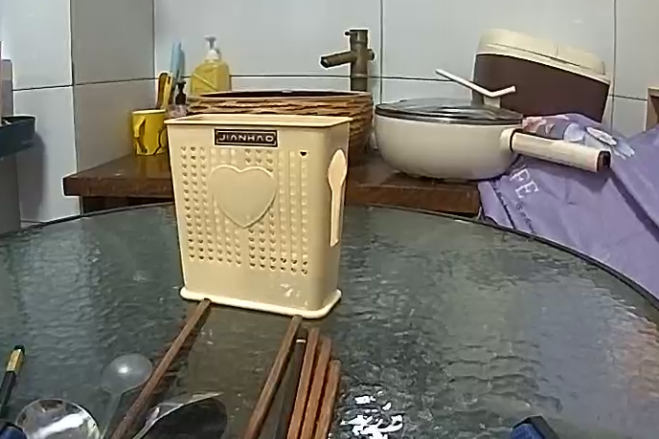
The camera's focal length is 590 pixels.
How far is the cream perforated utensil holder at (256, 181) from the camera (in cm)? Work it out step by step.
Physical size ≈ 16.1 cm
Opposite edges: (247, 307), (260, 114)
Size in the image = √((260 − 247)² + (307 − 114)²) = 193 px
Distance = focal length × physical size ÷ size in the image = 590 × 16.1 ÷ 193 = 49.2 cm
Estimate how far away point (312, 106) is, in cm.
103.5
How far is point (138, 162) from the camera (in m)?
1.285
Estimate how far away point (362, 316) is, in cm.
48.3
